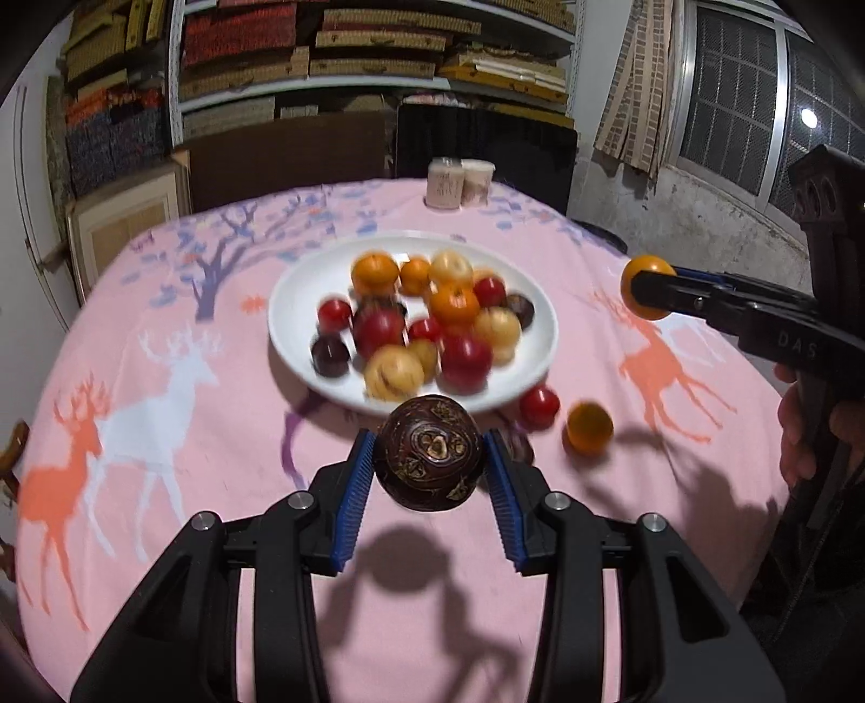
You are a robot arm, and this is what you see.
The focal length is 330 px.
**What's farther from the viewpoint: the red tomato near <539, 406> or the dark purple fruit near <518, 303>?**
It's the dark purple fruit.

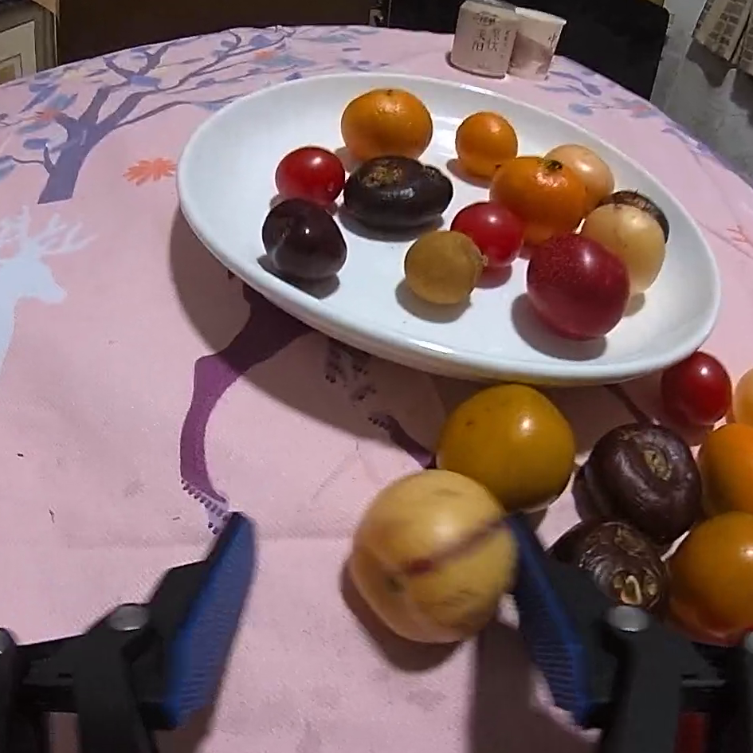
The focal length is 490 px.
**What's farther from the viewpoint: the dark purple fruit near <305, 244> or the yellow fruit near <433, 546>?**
It's the dark purple fruit.

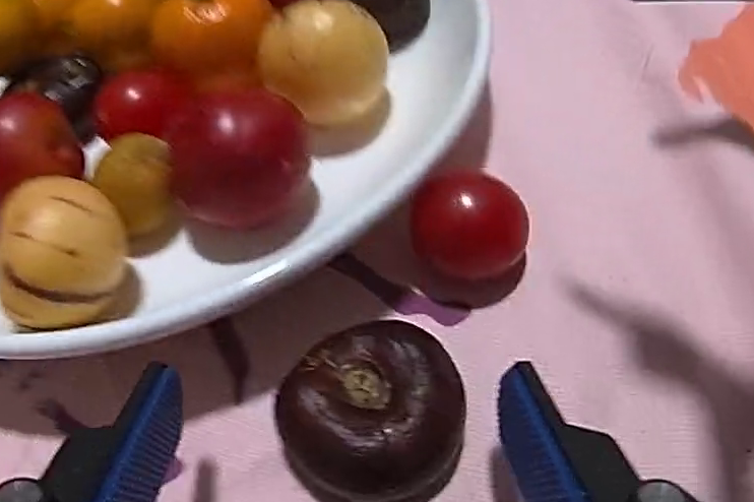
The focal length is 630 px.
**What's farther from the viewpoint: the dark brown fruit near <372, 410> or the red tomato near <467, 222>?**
It's the red tomato.

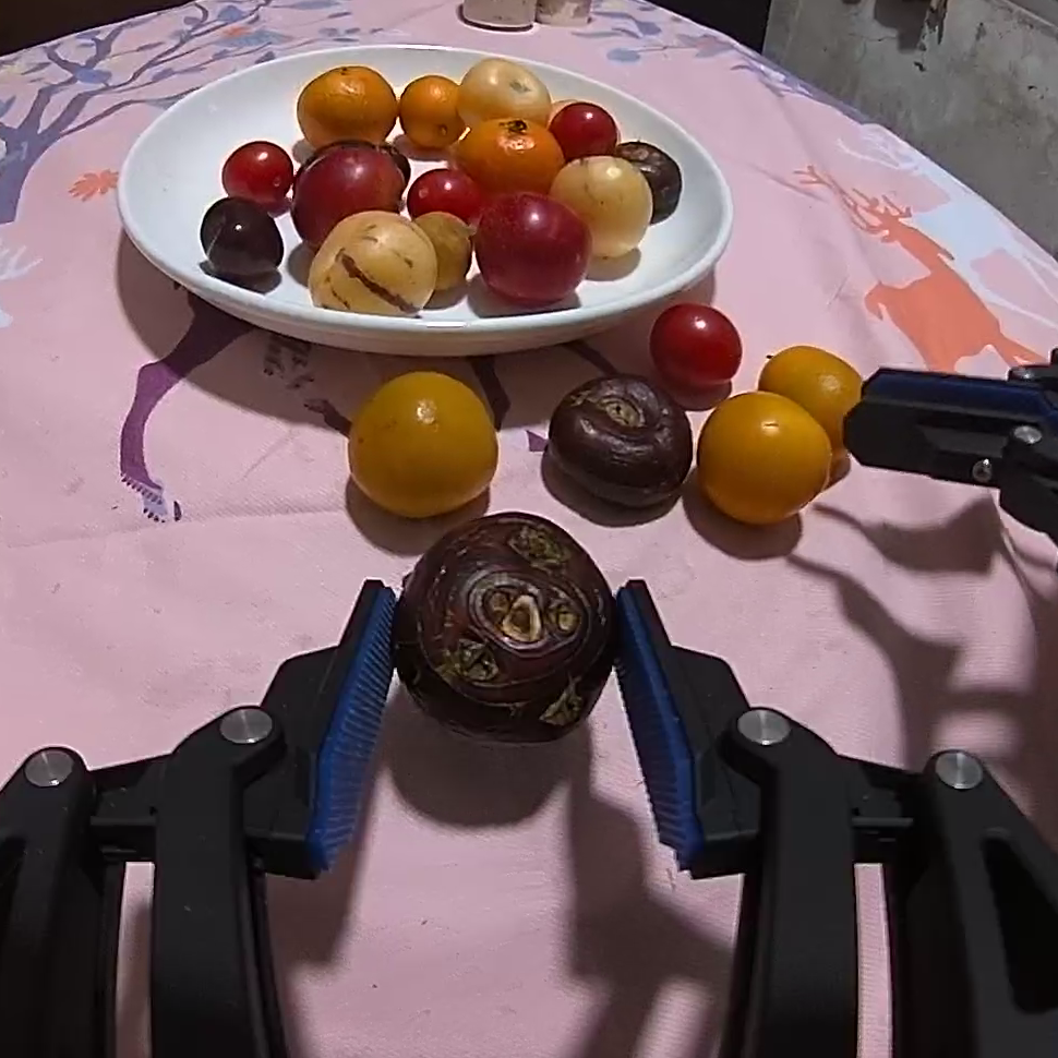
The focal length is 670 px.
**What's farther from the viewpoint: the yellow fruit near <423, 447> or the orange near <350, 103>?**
It's the orange.

